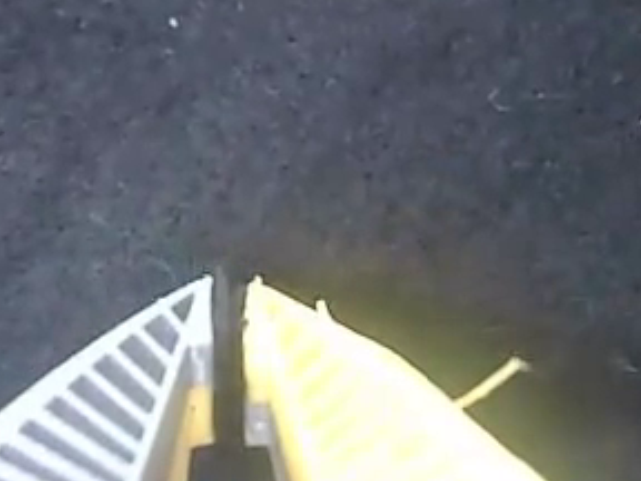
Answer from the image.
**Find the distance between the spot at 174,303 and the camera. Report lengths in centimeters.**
11.5cm.

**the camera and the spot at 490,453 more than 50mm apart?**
Yep.

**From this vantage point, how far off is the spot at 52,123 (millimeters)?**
115mm.

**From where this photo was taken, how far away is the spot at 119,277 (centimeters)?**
11.8cm.

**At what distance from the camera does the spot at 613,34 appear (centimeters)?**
11.1cm.

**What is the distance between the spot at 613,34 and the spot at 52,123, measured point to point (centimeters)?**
6.4cm.

